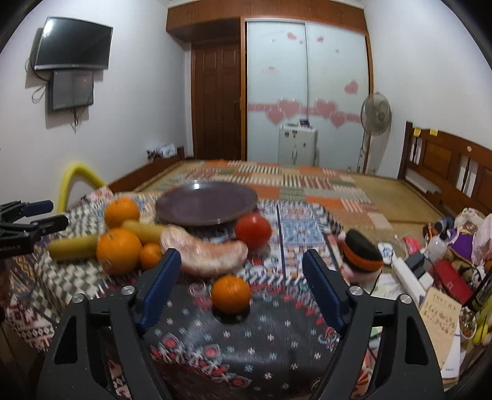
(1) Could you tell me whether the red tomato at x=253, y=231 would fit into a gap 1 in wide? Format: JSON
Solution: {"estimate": false}
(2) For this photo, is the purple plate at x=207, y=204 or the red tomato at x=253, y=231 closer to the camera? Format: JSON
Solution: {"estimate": "red tomato"}
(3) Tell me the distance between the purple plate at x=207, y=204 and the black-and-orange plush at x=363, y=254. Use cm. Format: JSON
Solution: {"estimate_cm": 36}
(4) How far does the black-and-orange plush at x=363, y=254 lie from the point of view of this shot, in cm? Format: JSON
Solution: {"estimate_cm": 35}
